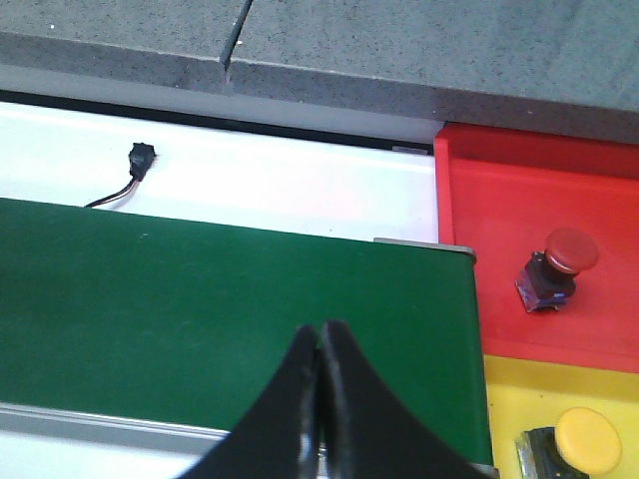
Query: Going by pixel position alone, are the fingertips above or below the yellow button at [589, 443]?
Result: above
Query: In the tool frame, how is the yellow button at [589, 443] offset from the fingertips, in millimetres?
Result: right 154 millimetres; down 146 millimetres; forward 128 millimetres
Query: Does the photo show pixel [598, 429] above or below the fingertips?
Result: below
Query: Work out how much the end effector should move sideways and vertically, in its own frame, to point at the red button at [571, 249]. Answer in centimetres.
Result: right 18.5 centimetres; down 7.4 centimetres
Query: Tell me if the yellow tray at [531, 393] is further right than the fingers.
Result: yes
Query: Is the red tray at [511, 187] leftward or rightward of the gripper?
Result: right
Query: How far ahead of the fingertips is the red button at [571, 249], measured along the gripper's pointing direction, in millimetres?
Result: 244 millimetres
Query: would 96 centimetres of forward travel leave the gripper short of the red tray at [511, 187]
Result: no
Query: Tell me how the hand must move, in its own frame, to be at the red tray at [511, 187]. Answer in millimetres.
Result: right 196 millimetres; down 69 millimetres; forward 397 millimetres
